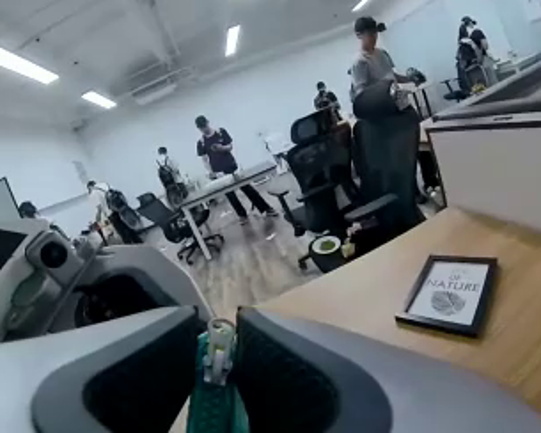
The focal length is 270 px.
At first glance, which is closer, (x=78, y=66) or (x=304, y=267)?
(x=304, y=267)

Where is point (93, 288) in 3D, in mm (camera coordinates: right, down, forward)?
(-112, 50, 149)

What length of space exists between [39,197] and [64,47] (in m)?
2.481

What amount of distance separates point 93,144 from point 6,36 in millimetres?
3479

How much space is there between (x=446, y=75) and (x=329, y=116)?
4734 millimetres

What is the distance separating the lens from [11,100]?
107.66 inches

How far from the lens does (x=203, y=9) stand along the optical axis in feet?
11.683

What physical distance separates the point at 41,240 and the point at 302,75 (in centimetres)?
599.7

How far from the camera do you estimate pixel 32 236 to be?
13.7 cm

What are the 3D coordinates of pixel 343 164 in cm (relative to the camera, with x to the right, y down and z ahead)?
(49.9, -34.6, 179.3)

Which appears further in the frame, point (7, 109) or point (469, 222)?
point (7, 109)

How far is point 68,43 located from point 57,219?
293.6 centimetres

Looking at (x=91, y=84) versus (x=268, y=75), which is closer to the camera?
(x=91, y=84)

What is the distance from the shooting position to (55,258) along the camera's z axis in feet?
0.467

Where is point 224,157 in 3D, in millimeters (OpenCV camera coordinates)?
(-620, -809, 3533)

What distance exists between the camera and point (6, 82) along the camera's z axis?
2322 mm

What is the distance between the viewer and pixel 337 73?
5336 mm

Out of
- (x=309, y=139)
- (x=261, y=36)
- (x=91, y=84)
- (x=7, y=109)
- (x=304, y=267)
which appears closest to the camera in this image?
(x=309, y=139)

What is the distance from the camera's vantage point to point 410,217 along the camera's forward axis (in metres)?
1.224

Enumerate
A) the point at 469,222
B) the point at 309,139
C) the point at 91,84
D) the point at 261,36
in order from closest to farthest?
the point at 469,222
the point at 309,139
the point at 91,84
the point at 261,36

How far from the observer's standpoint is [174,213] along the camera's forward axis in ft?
11.061

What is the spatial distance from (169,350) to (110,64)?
530.4 centimetres

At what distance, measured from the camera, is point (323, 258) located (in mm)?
1406
